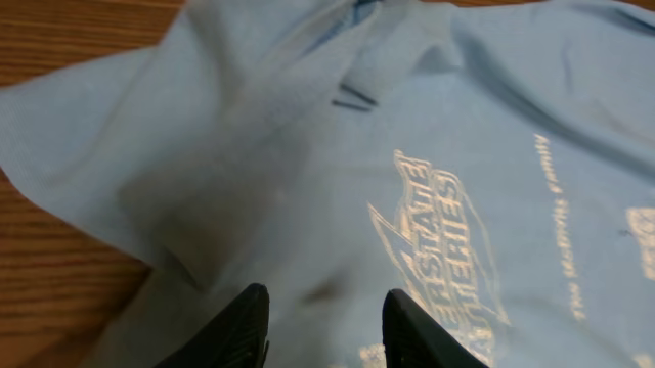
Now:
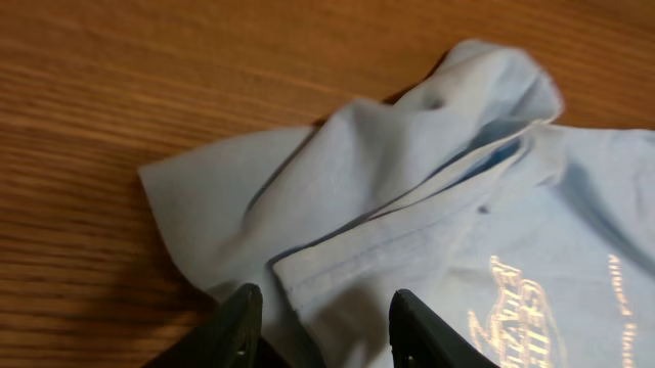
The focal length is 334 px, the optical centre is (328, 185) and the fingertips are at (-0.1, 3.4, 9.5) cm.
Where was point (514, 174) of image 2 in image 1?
[378, 49]
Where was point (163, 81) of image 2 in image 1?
[6, 22]
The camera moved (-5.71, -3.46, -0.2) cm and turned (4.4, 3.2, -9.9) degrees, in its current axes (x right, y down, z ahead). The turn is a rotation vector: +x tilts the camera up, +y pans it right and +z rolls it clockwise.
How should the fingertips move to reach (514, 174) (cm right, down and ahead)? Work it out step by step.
In image 1: (378, 49)
Lens distortion: small
Without the rotation = (378, 49) rotated by (-4.4, -3.2, 9.9) degrees = (378, 87)
Disparity in x = 378 − 514 = -136 px
Pixels from centre = 378 − 328 = 50 px
Depth = (focal length × move right − pixels from centre × move ahead) / disparity = (334 × (-5.71) − 50 × (-0.2)) / (-136) = (-1907.14 − (-10)) / (-136) = -1897.14 / (-136) = 13.9 cm
Right of the camera = (x − centre x) × depth / focal length = (514 − 328) × 13.9 / 334 = 7.7 cm
Down from the camera = (y − centre y) × depth / focal length = (174 − 185) × 13.9 / 334 = -0.5 cm
From the fingertips = (right, down, depth) − fingertips = (7.7, -0.5, 13.9) − (-0.1, 3.4, 9.5) = (7.8, -3.9, 4.4) cm
Between the fingers? no
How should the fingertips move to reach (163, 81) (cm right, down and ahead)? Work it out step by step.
In image 1: (6, 22)
Lens distortion: small
Without the rotation = (6, 22) rotated by (-4.4, -3.2, 9.9) degrees = (14, -10)
Disparity in x = 14 − 163 = -149 px
Pixels from centre = 14 − 328 = -314 px
Depth = (focal length × move right − pixels from centre × move ahead) / disparity = (334 × (-5.71) − (-314) × (-0.2)) / (-149) = (-1907.14 − 62.8) / (-149) = -1969.94 / (-149) = 13.2 cm
Right of the camera = (x − centre x) × depth / focal length = (163 − 328) × 13.2 / 334 = -6.5 cm
Down from the camera = (y − centre y) × depth / focal length = (81 − 185) × 13.2 / 334 = -4.1 cm
From the fingertips = (right, down, depth) − fingertips = (-6.5, -4.1, 13.2) − (-0.1, 3.4, 9.5) = (-6.4, -7.5, 3.7) cm
Between the fingers? no
